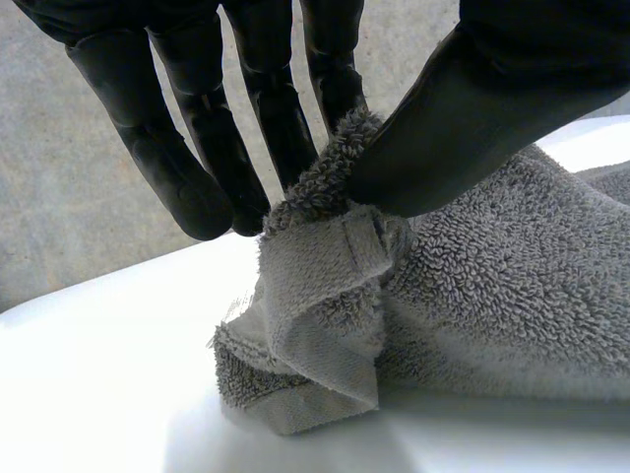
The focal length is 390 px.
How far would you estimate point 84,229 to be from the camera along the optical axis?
629mm

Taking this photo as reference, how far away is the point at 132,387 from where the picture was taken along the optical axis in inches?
10.91

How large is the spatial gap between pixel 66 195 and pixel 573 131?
3.059 feet

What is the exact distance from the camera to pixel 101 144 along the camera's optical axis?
613mm

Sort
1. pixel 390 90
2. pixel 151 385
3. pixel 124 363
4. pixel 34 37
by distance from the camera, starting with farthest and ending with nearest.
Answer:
pixel 390 90 → pixel 34 37 → pixel 124 363 → pixel 151 385

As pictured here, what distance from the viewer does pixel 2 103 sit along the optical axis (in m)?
0.564

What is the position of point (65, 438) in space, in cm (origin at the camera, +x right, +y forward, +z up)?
(-15.9, 24.2, -12.6)

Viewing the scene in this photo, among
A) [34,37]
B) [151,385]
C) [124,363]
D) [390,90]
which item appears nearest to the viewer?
[151,385]

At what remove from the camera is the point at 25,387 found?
0.326m

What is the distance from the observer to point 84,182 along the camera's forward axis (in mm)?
616

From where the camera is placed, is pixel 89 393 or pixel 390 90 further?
pixel 390 90

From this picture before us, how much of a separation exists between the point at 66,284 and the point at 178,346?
434 millimetres

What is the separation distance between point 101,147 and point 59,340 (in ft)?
1.097

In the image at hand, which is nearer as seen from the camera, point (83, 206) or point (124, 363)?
point (124, 363)

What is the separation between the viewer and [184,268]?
1.811 ft

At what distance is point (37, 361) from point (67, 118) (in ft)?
1.287

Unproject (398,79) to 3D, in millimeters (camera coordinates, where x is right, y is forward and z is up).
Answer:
(159, 746, 311)

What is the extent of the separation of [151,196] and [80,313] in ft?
0.783

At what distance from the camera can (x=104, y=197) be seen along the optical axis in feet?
2.065

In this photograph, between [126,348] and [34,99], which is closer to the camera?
[126,348]

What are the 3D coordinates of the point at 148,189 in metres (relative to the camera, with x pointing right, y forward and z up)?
(-0.282, 0.647, 0.084)

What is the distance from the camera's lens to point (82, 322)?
44.5cm

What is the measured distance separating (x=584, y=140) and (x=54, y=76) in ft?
2.812
